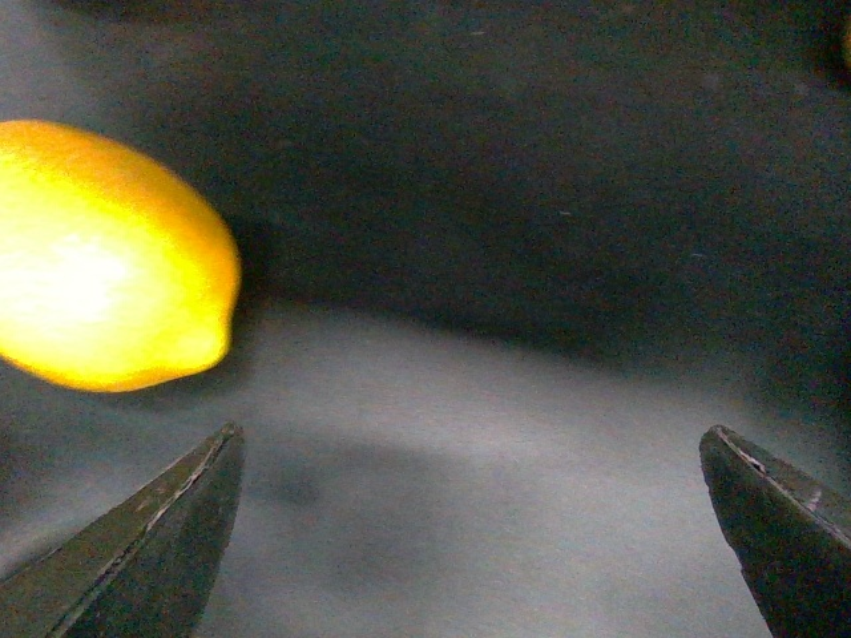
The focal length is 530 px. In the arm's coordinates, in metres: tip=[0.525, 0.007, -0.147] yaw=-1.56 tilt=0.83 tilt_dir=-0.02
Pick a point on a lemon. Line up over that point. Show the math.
Lemon: pixel (107, 259)
Where the gripper would land: (438, 465)
Gap right in the image ≈ -0.088 m
Gap up in the image ≈ 0.046 m
Image right, in the arm's axes = (cos(yaw), sin(yaw)) = (cos(-1.56), sin(-1.56)) = (0.011, -1.000)
Image up, in the arm's axes = (-sin(yaw), cos(yaw)) = (1.000, 0.011)
Move = gap right × image right + gap up × image up = -0.088 × (0.011, -1.000) + 0.046 × (1.000, 0.011) = (0.045, 0.089) m
New position = tip + move = (0.525, 0.007) + (0.045, 0.089) = (0.570, 0.096) m
Length of the move = √(0.045² + 0.089²) = 0.100 m
Lined up to begin with (within 0.02 m)? 0.100 ≥ 0.02, so no
